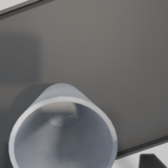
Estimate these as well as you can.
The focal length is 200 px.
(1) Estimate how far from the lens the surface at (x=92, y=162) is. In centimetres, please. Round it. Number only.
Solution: 15
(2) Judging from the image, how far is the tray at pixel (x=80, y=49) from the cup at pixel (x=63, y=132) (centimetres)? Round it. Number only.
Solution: 8
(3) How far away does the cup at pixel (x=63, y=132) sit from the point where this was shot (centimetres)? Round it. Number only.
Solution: 20
